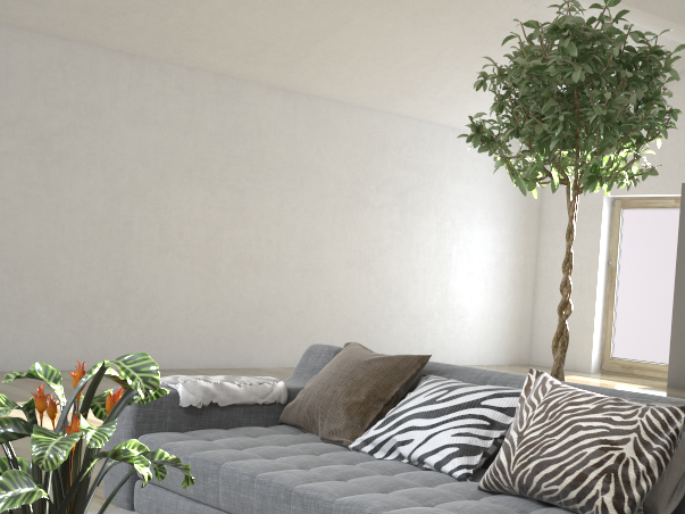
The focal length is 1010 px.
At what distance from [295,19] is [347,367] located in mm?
6049

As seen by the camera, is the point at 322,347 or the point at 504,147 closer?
the point at 504,147

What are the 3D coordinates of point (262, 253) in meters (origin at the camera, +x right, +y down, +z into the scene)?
(-0.77, -0.03, 10.10)

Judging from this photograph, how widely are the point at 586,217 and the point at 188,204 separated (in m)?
5.07

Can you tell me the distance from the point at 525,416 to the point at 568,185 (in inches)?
48.9

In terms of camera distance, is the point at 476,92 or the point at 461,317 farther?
the point at 461,317

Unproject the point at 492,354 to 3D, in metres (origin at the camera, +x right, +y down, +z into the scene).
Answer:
(1.84, 1.19, 12.23)

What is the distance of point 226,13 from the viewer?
346 inches

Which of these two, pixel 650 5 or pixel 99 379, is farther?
pixel 650 5

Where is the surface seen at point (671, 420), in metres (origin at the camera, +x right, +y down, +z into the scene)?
(0.81, 0.40, 2.41)

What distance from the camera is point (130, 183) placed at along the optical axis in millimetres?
9217

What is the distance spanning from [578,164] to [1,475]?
7.81 feet

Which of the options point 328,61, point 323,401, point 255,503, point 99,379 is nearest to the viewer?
point 99,379

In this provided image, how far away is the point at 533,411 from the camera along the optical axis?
2649 millimetres

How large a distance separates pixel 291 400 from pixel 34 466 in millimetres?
2057

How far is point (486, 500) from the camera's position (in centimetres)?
261

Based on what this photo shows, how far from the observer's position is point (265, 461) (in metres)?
2.97

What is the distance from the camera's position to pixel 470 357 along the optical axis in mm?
11990

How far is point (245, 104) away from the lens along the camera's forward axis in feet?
32.6

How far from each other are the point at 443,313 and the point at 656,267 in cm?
256

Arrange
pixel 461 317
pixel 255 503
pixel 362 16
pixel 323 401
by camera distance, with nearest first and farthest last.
pixel 255 503 < pixel 323 401 < pixel 362 16 < pixel 461 317

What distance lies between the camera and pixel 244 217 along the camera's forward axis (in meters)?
9.97

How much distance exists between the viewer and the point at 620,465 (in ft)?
7.77
